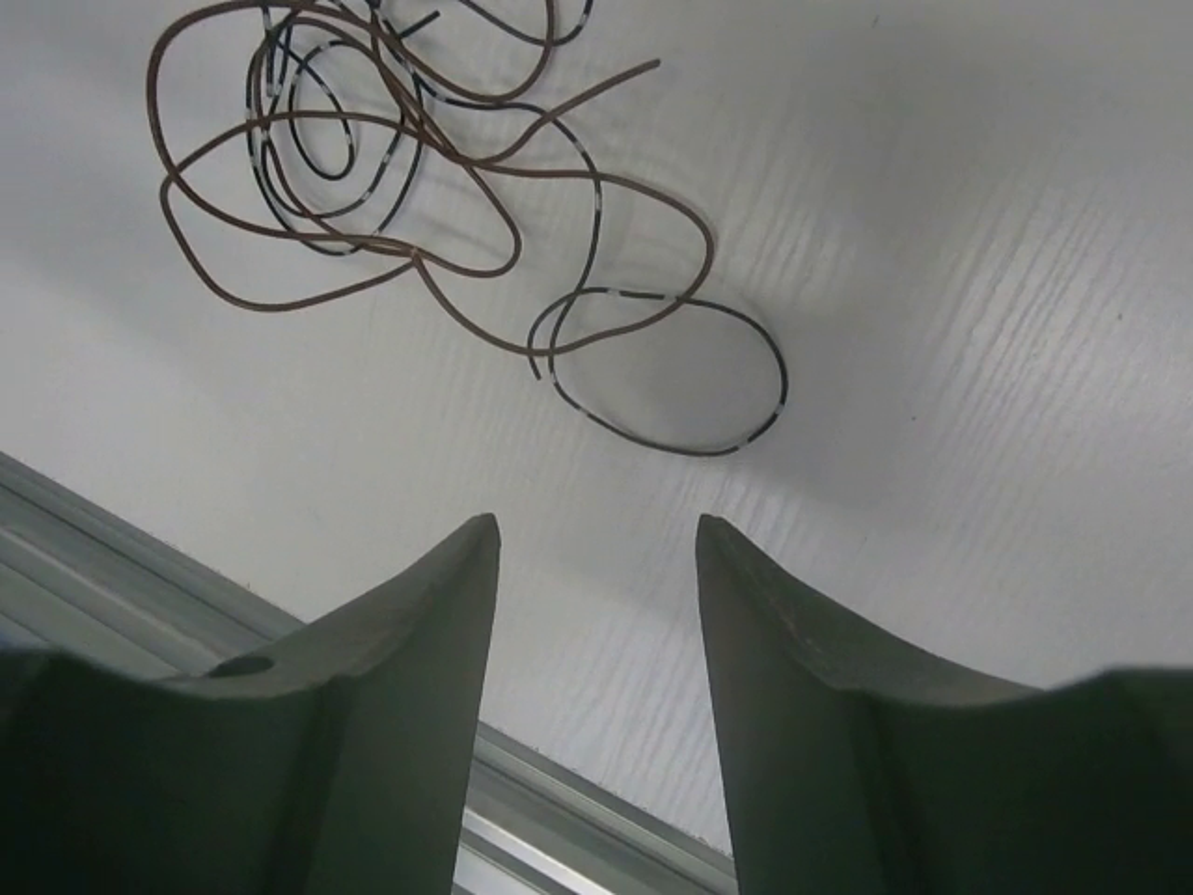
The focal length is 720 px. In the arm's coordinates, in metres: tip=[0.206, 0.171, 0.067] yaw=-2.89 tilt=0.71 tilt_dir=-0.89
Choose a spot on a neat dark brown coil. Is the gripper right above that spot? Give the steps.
Neat dark brown coil: at (370, 36)
Spot straight below the gripper: (674, 453)
Gap right in the picture: about -0.092 m
Gap up in the picture: about 0.120 m
Picture right, in the arm's axes = (cos(yaw), sin(yaw)) = (cos(-2.89), sin(-2.89)) = (-0.969, -0.249)
Picture up, in the arm's axes = (-sin(yaw), cos(yaw)) = (0.249, -0.969)
Move = gap right * picture right + gap up * picture up = -0.092 * (-0.969, -0.249) + 0.120 * (0.249, -0.969) = (0.119, -0.093) m
Goal = tip + move = (0.206, 0.171) + (0.119, -0.093) = (0.325, 0.078) m
Distance to move = sqrt(0.119^2 + (-0.093)^2) = 0.151 m
Lined up (within 0.02 m)? 0.151 >= 0.02, so no
